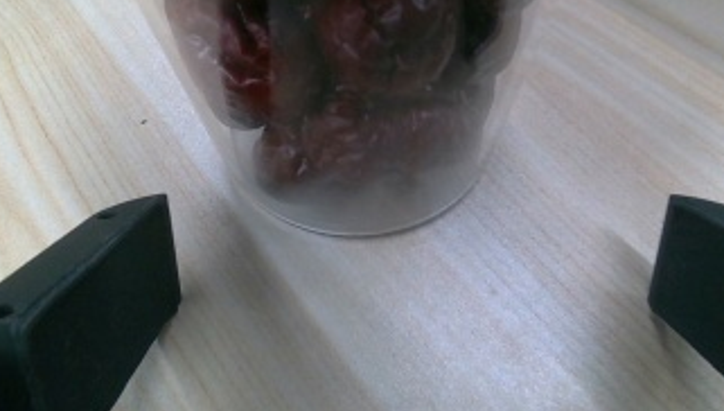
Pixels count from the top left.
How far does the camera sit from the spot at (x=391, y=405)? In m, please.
0.128 meters
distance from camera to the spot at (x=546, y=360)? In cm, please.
13.2 centimeters
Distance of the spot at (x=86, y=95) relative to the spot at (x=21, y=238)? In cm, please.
5.4 centimeters
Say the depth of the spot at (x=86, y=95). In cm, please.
17.3 centimeters
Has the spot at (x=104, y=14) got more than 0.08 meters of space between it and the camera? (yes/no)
yes
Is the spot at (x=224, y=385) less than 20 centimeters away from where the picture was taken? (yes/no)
yes
